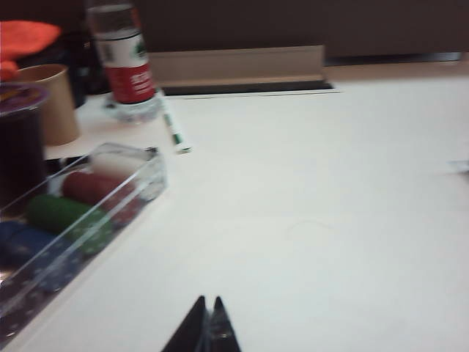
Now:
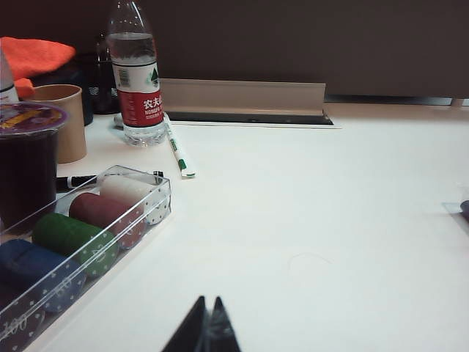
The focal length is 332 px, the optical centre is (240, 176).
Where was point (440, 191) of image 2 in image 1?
[445, 147]
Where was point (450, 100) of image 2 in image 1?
[457, 54]
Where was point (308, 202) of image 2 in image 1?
[307, 167]
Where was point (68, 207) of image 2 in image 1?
[59, 188]
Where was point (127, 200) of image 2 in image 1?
[117, 177]
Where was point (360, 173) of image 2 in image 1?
[361, 135]
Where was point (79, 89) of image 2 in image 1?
[64, 69]
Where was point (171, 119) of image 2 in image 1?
[165, 94]
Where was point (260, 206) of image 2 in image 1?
[258, 175]
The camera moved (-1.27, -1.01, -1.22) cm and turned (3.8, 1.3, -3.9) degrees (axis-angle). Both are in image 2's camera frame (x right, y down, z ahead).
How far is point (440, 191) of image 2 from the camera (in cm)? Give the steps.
Same point in image 1: (445, 147)
Lens distortion: small
Corrected for the turn = (445, 147) rotated by (-3.8, -1.3, 3.9) degrees = (435, 183)
Shift in y = 183 - 191 = -8 px, too small to triangulate
Depth by eye ≈ 43.8 cm
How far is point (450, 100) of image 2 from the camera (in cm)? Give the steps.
Same point in image 1: (457, 54)
Lens distortion: small
Corrected for the turn = (457, 54) rotated by (-3.8, -1.3, 3.9) degrees = (449, 94)
Shift in y = 94 - 100 = -6 px, too small to triangulate
Depth by eye ≈ 77.1 cm
